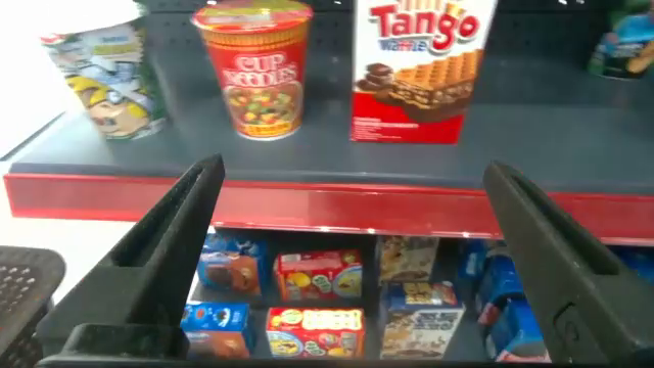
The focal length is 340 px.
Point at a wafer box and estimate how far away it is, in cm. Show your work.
Pixel: (421, 66)
Edge pixels: (354, 68), (477, 72)
Apparent span = √((477 - 354)² + (72 - 68)²) = 123 px
Physical span ≈ 9.7 cm
Depth = focal length × physical span / apparent span = 340 × 9.7 / 123 = 26.8 cm
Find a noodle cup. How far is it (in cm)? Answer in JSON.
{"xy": [253, 66], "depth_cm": 25.9}
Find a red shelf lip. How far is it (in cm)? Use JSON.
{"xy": [327, 199], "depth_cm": 26.9}
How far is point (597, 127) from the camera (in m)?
0.339
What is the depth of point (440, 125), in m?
0.294
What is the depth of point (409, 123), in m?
0.293
